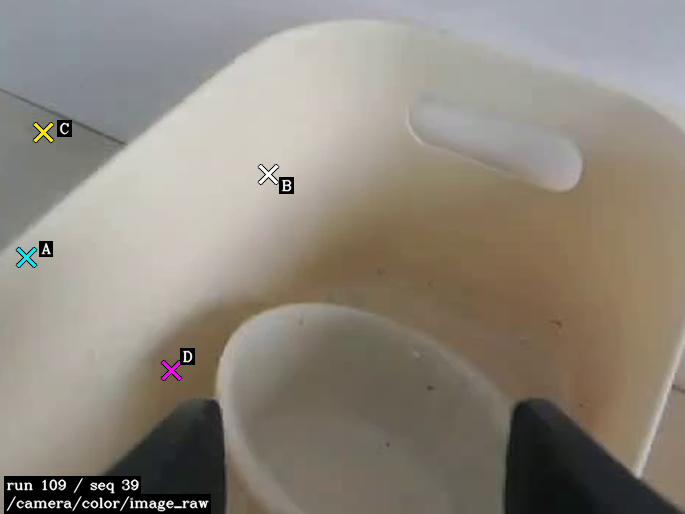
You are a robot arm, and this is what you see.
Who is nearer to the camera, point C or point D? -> point D
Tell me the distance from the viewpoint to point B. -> 310 mm
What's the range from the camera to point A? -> 221 mm
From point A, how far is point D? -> 99 mm
